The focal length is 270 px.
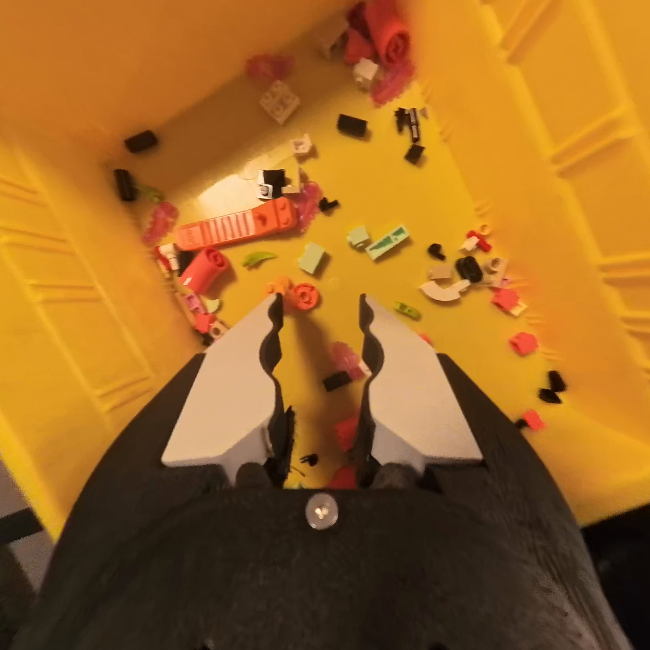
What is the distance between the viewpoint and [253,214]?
154 mm

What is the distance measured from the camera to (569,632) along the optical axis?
0.04 meters

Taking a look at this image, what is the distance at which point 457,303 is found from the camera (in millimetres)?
162

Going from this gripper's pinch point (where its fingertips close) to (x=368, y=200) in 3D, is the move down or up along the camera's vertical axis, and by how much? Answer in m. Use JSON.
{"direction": "up", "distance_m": 0.057}

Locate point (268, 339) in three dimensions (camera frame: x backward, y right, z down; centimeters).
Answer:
(-10.0, -2.1, 0.5)

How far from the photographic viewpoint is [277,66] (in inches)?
5.88

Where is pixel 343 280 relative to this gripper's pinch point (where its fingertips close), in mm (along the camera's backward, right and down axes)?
(-12, 11, -12)

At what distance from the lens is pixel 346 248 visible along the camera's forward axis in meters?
0.16

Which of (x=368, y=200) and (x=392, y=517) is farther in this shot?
(x=368, y=200)

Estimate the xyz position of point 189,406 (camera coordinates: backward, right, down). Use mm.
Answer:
(-75, -37, 22)

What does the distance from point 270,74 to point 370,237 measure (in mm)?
104

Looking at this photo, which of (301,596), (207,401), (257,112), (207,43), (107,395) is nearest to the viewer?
(301,596)

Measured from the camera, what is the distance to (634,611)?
253 millimetres

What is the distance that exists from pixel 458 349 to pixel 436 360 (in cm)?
8.6

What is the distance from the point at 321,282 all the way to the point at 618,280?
0.428ft

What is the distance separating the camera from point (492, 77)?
0.367 feet

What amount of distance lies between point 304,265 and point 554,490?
13.6 cm

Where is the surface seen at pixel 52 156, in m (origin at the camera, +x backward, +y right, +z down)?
(-0.133, -0.132, -0.082)

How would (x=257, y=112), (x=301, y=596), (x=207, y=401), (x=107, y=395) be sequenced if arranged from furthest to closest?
(x=257, y=112) → (x=107, y=395) → (x=207, y=401) → (x=301, y=596)

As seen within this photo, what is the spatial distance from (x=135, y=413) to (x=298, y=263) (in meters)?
0.11

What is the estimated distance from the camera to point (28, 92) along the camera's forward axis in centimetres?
11.7

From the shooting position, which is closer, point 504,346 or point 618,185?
point 618,185

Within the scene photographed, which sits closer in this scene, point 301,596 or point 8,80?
point 301,596

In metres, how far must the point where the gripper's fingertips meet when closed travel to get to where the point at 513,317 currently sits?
0.11

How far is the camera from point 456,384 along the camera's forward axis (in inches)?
3.23

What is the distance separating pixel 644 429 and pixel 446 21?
0.666 ft

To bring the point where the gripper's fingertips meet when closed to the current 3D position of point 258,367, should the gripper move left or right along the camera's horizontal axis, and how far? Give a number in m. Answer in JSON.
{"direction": "left", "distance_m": 0.022}
